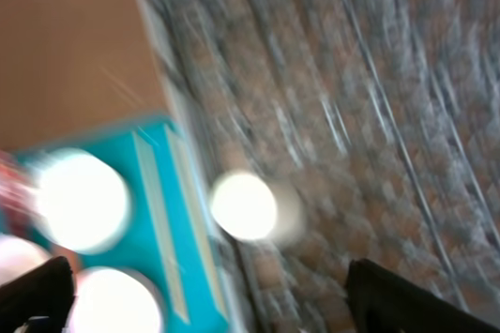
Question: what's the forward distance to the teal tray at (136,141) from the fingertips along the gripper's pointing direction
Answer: 30.8 centimeters

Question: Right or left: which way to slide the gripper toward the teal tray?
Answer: Left

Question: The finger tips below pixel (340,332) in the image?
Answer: No

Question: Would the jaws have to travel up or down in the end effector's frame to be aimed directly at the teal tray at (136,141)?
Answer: Down

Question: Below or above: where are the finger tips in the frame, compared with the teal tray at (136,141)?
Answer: Below

